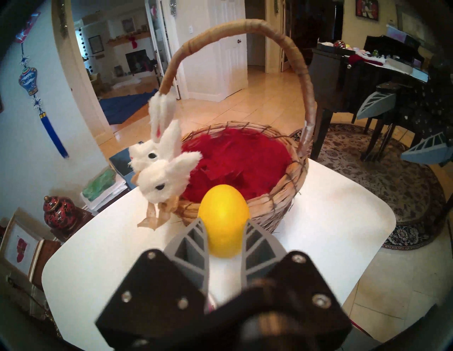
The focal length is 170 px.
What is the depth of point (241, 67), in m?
3.184
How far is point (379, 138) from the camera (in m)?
1.523
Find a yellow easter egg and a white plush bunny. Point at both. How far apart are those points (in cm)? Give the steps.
Yellow easter egg: at (223, 218), depth ≈ 11.6 cm
White plush bunny: at (166, 181), depth ≈ 18.6 cm
Gap across the image ≈ 6.8 cm
Depth gap = 18.6 - 11.6 = 7.0 cm
Distance = sqrt(gap across the image^2 + depth gap^2) = sqrt(6.8^2 + 7.0^2) = 9.8 cm
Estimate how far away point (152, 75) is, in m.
4.033
